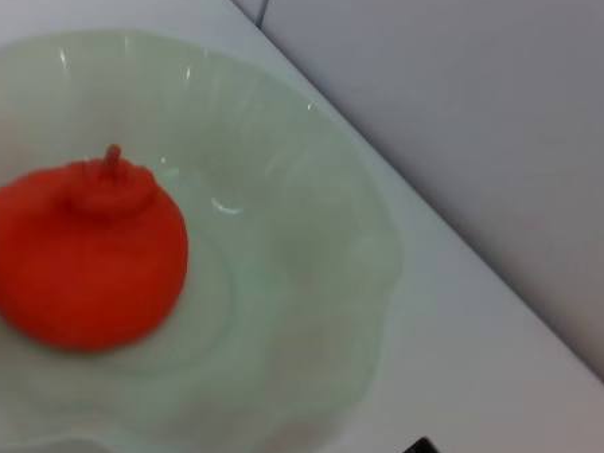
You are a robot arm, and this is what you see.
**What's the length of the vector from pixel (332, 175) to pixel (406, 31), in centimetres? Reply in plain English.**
The straight-line distance between pixel (332, 175) and pixel (406, 31) is 8.5 centimetres.

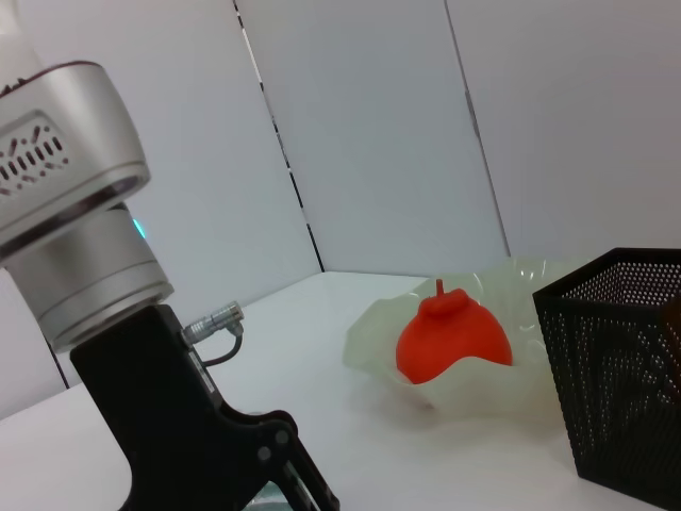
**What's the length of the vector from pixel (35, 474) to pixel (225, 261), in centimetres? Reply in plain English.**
The straight-line distance between pixel (35, 474) and pixel (225, 261) is 42.2 centimetres.

